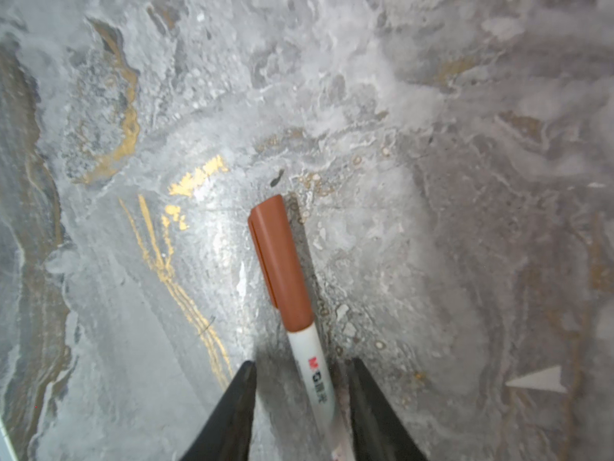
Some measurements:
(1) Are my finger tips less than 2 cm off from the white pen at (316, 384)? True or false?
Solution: true
